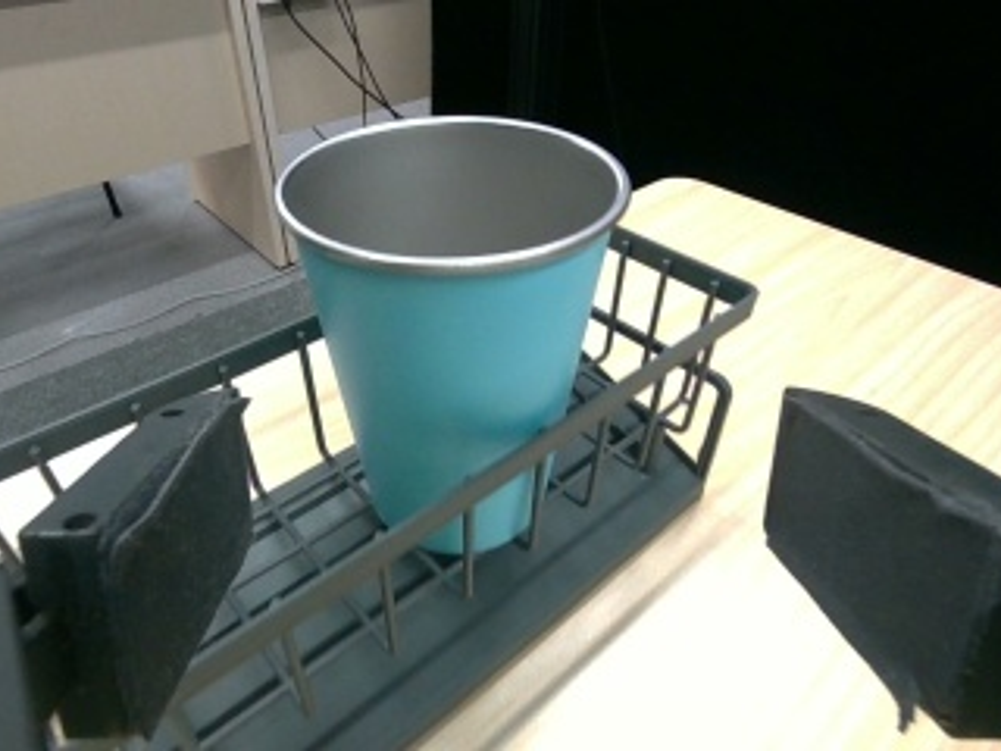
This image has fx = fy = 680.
The span of the cup from edge to edge is 7.1 cm.
